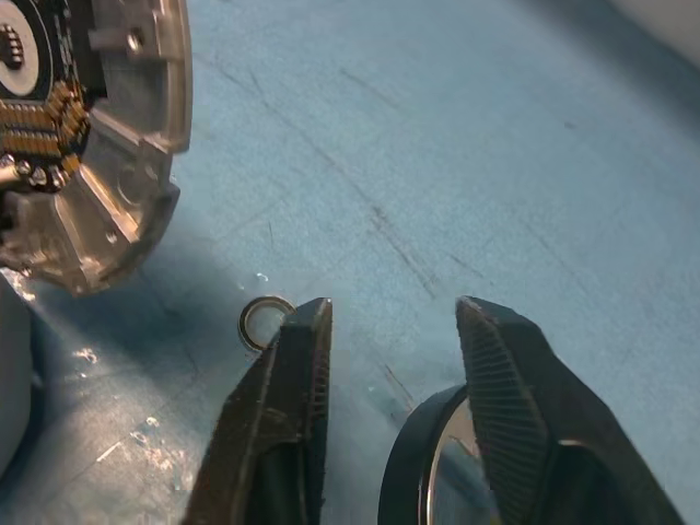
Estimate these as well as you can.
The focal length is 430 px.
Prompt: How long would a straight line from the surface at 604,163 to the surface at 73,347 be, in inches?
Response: 11.8 inches.

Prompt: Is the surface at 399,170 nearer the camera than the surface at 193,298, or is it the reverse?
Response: The surface at 193,298.

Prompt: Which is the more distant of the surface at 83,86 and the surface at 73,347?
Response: The surface at 73,347.

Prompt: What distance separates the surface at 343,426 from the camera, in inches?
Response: 5.7 inches.

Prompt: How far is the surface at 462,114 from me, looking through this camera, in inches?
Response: 9.9 inches.

